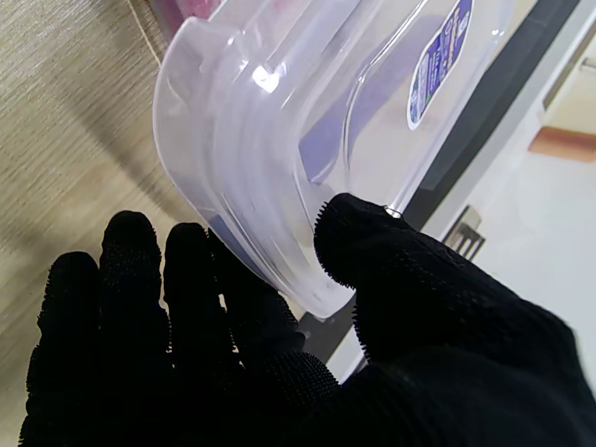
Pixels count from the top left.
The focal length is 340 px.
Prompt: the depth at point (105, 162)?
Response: 13.9 cm

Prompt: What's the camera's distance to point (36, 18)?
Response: 9.8 cm

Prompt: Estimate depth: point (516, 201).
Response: 51.0 cm

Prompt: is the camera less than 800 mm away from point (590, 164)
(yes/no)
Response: Yes

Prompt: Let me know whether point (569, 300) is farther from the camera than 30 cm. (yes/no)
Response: Yes

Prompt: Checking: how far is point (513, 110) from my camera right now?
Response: 58.7 cm

